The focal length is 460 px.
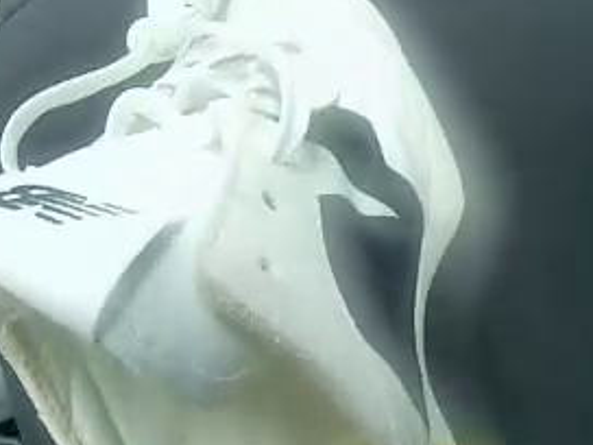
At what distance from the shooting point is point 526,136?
0.909 feet

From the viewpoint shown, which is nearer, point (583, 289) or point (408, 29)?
point (583, 289)

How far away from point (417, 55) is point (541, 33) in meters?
0.11

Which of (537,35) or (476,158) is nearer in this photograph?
(476,158)

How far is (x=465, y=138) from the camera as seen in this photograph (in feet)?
0.93

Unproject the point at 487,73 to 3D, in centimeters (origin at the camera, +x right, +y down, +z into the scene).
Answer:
(13.1, -11.2, 30.1)

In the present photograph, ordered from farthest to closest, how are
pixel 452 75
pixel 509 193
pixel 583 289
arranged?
pixel 452 75
pixel 509 193
pixel 583 289

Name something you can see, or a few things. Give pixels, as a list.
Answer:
- shoe (243,251)

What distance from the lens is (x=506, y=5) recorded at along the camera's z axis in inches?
12.85

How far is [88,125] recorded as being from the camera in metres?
0.34

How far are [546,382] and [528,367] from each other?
0.046 feet

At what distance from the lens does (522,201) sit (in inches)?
10.25

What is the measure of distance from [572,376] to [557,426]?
0.102ft

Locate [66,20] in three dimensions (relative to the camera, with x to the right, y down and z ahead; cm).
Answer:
(-26.0, -21.7, 42.0)

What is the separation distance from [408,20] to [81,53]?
0.977 ft

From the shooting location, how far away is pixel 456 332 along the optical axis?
0.24 meters

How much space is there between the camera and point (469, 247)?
0.26m

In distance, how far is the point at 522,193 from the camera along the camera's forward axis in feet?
0.86
